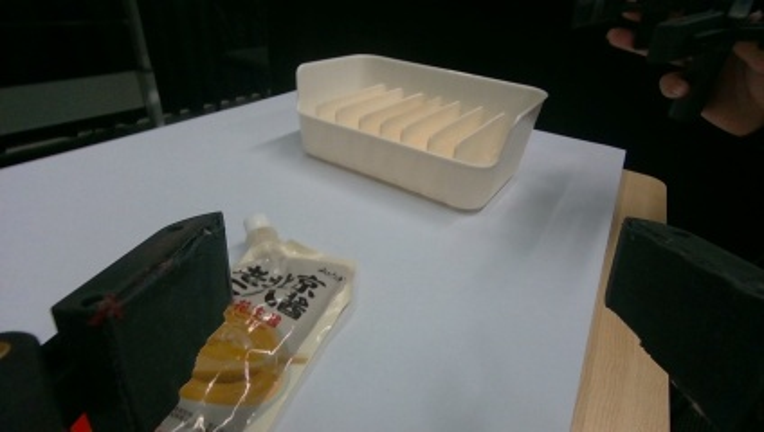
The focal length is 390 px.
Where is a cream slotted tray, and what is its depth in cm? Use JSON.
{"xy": [426, 126], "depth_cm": 38.0}
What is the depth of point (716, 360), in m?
0.062
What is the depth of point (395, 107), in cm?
41.4
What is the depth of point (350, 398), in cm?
19.6
